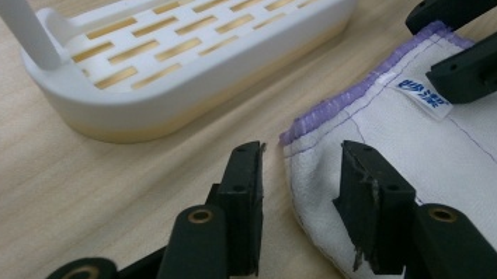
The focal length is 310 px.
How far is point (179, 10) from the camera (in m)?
0.145
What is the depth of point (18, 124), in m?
0.116
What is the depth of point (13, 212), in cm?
9.9
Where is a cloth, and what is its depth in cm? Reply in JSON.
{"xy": [485, 160], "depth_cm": 11.5}
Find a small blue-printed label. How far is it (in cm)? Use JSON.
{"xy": [421, 91], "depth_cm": 13.7}
